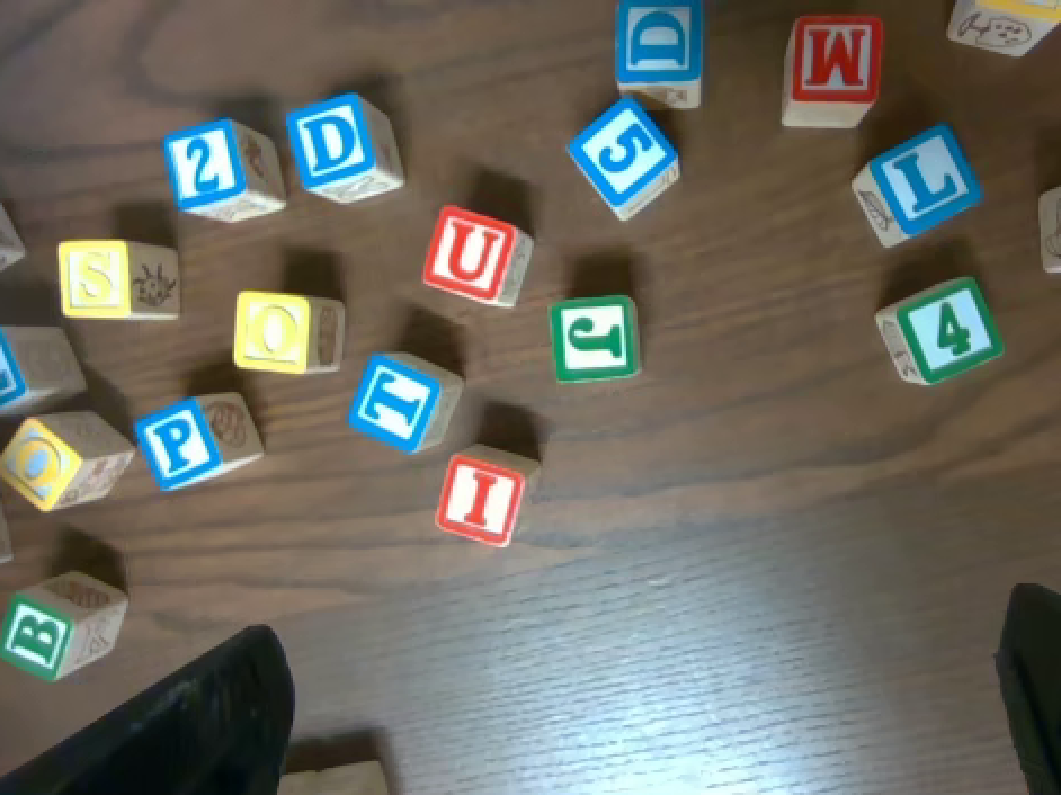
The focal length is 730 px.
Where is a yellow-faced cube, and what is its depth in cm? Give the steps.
Position in the image: (120, 282)
Endpoints: (120, 242), (120, 318)
Size in the image = 318 − 242 = 76 px
Physical size ≈ 3.0 cm
Depth = focal length × physical size / size in the image = 730 × 3.0 / 76 = 28.8 cm
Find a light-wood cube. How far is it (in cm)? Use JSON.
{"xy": [66, 611], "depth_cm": 30.2}
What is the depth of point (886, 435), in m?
0.289
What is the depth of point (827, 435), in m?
0.291
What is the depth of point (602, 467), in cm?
30.2
